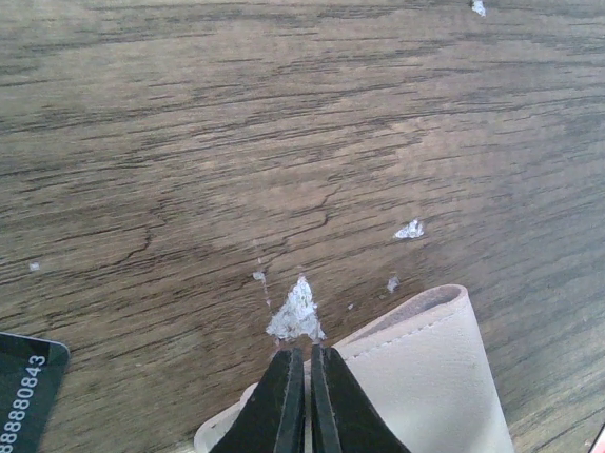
The range from the camera to point (327, 271) is 11.1 centimeters.
Looking at point (162, 351) and point (392, 250), the camera sits closer to point (162, 351).
When point (444, 388) and point (51, 407) are compared by distance to the camera, the closer is point (51, 407).
Relative to the camera, point (245, 2) sits at a depth of 9.8 centimeters.
Point (398, 435) lies at roughly 10.3 centimeters from the camera.
Taking depth into account, point (392, 250) and point (162, 351) are 6.7 centimeters apart.
